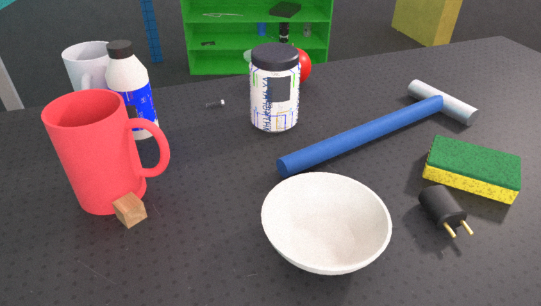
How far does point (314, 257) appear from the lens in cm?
35.6

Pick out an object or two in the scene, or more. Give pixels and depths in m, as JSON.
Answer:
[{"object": "charger", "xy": [443, 209], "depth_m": 0.379}, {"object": "bottle", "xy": [131, 84], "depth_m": 0.459}, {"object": "block", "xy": [129, 209], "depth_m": 0.377}, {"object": "bowl", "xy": [326, 223], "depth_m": 0.390}]

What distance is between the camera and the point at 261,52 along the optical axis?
47.6 cm

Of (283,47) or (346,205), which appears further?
(283,47)

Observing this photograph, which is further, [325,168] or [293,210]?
[325,168]

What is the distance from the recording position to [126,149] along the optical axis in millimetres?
378

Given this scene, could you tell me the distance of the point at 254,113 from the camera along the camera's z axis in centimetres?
51.7

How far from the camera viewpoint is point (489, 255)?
365mm

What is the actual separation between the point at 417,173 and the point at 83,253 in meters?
0.387

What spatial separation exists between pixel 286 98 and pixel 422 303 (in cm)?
28.5

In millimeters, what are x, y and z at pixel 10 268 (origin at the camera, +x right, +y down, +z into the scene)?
(-245, 109, 348)

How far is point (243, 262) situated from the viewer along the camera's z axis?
356 millimetres

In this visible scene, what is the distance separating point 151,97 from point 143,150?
0.235 ft

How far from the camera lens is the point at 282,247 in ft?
1.153

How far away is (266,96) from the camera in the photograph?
19.10 inches

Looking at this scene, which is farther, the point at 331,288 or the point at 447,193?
the point at 447,193

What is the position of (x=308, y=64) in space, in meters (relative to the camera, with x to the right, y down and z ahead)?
(0.063, -0.145, 0.608)

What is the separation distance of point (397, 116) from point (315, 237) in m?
0.238
